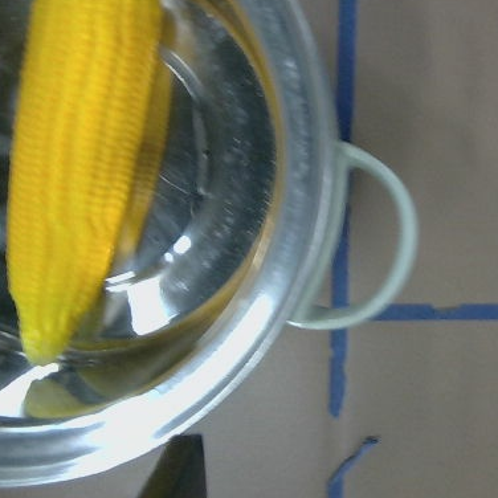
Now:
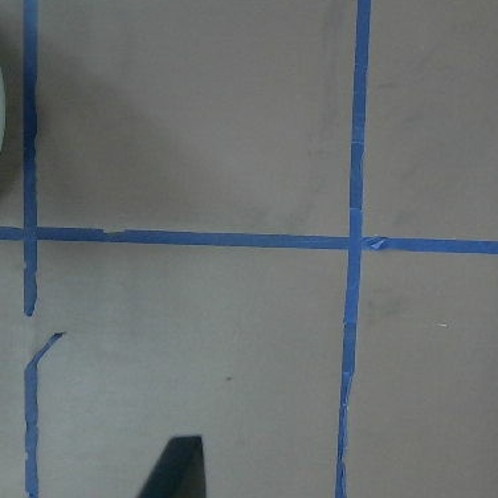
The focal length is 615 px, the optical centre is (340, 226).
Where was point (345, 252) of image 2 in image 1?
out of view
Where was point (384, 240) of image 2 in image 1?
out of view
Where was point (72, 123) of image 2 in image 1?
[396, 170]
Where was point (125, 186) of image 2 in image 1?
[462, 248]
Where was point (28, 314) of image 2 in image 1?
[334, 414]
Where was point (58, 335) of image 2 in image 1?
[372, 440]
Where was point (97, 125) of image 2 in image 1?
[428, 171]
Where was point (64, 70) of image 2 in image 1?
[387, 102]
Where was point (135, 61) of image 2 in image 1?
[480, 86]
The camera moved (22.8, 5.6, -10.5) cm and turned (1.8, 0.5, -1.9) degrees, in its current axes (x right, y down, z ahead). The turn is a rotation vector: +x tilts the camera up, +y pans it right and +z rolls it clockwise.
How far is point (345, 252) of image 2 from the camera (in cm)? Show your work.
Match in image 1: out of view, so can't triangulate
Depth: about 47.1 cm
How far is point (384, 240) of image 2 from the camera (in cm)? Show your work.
Match in image 1: out of view, so can't triangulate
Depth: about 47.1 cm
